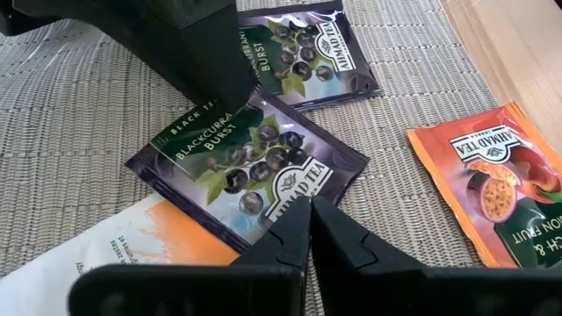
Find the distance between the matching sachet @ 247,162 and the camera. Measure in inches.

4.2

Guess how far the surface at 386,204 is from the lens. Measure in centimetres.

11.0

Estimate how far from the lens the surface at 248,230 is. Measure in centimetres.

9.6

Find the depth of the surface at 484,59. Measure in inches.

5.8

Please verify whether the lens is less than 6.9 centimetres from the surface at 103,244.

Nope

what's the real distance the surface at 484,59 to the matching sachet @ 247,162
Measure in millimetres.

137

